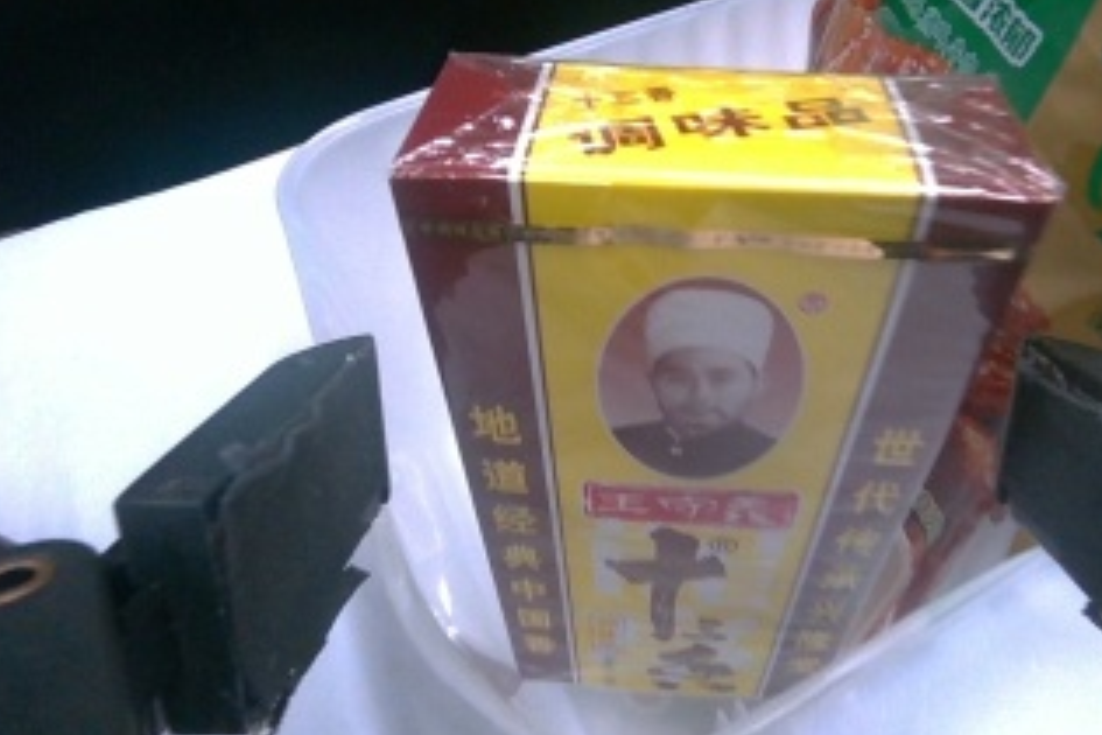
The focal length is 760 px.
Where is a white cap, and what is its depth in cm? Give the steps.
Position in the image: (697, 316)
Edges: (649, 323), (771, 331)
Size in pixels = sqrt((771 - 649)^2 + (331 - 323)^2) = 122 px
Actual size: about 1.1 cm
Depth = focal length * actual size / size in pixels = 760 * 1.1 / 122 = 6.9 cm
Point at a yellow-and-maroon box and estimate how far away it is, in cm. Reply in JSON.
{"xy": [718, 246], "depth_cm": 6.2}
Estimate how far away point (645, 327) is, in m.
0.068
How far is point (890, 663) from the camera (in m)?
0.171
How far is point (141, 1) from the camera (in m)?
0.903
